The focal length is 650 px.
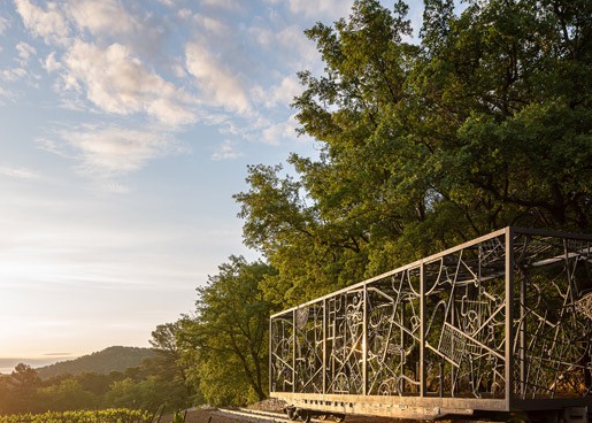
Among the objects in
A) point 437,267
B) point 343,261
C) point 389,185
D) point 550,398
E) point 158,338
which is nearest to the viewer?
point 550,398

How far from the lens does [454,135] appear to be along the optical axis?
1865 cm

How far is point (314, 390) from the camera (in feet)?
68.6

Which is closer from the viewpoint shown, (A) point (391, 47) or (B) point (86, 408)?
(A) point (391, 47)

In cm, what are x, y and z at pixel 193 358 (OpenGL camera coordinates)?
(-647, -928, -4094)

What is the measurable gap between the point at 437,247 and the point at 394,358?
468 centimetres

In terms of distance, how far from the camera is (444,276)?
14.7 m

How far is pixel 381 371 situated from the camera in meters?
16.1

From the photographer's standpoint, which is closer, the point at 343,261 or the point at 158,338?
the point at 343,261

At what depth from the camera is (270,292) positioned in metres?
30.5

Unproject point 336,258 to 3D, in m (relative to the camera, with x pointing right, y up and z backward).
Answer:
(1.59, -1.84, -25.52)

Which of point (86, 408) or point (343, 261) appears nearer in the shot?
point (343, 261)

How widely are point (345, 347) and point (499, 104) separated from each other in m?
8.94

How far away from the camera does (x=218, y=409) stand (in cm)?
2897

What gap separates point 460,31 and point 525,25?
72.2 inches

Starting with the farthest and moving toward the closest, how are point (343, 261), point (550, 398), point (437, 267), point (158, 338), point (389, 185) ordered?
point (158, 338) → point (343, 261) → point (389, 185) → point (437, 267) → point (550, 398)

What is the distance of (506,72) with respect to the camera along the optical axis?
20.0m

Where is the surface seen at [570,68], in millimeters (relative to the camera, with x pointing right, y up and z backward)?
(7394, 3848, -17529)

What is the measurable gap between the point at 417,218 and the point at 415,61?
508 centimetres

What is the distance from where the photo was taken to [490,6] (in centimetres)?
1898

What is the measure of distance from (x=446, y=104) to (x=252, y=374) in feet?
92.7

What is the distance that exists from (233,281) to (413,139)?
2707cm

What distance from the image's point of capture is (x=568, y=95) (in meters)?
17.6
